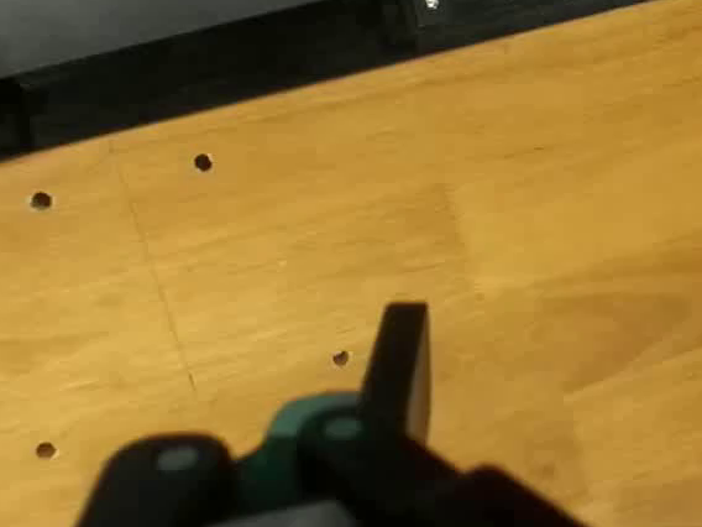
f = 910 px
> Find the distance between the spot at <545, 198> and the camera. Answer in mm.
approx. 523 millimeters
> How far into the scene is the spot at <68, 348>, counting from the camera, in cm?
approx. 50.9 centimeters
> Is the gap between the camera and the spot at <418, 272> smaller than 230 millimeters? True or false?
false
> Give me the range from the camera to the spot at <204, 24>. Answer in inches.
approx. 18.9 inches
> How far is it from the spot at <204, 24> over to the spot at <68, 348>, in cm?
approx. 18.3 centimeters
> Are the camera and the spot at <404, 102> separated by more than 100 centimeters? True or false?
false
